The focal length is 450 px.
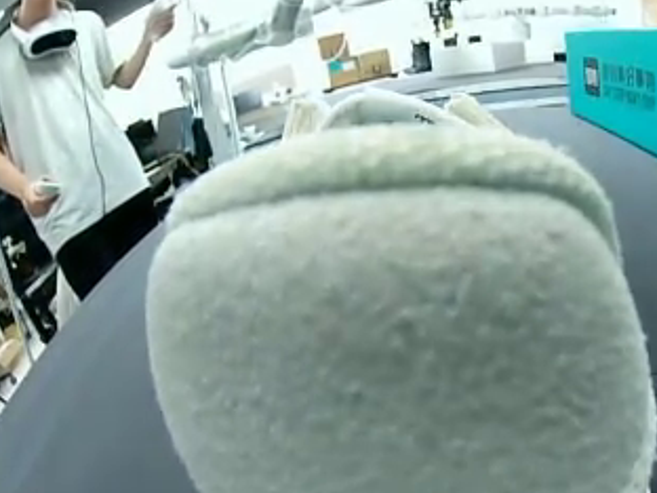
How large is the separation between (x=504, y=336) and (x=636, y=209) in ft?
0.986

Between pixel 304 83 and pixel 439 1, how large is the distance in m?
2.609

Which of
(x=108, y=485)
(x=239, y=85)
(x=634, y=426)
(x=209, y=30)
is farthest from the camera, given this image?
(x=239, y=85)

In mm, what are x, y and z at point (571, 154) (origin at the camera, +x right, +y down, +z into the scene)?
(241, -107, 406)

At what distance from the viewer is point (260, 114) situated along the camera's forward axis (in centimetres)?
404.9

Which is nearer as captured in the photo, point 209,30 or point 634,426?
point 634,426

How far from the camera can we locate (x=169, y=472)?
0.584ft

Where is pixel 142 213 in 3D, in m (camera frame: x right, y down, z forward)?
(-0.543, -0.119, 1.203)

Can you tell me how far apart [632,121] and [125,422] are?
53.5 centimetres

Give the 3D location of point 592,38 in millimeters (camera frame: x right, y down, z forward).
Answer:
(304, -295, 461)

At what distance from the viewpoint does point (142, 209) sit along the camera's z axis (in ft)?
3.942

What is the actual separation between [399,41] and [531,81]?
9.247 feet

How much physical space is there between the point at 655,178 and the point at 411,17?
3.822 meters

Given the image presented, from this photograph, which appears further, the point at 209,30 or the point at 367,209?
the point at 209,30

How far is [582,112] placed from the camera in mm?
556

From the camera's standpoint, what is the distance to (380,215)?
45 millimetres

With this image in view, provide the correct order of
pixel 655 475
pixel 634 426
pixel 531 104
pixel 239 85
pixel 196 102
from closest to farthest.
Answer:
pixel 634 426 → pixel 655 475 → pixel 531 104 → pixel 196 102 → pixel 239 85

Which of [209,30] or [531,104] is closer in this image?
[531,104]

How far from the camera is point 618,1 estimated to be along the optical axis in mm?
2982

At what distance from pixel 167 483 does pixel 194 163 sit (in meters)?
2.382

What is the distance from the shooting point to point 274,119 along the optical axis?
12.902 ft

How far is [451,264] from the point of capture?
4.1 cm

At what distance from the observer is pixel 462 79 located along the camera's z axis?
160.0 centimetres
